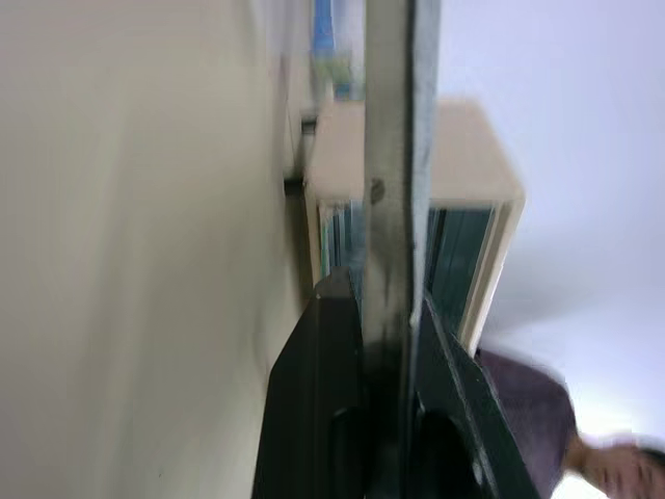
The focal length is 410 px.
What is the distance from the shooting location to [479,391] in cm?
6.3

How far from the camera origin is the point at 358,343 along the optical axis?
2.63 inches

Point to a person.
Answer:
[582,448]

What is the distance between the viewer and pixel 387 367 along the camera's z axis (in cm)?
6.1

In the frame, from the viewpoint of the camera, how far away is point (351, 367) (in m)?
0.06

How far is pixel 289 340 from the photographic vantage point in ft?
0.23

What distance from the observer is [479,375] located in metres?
0.07
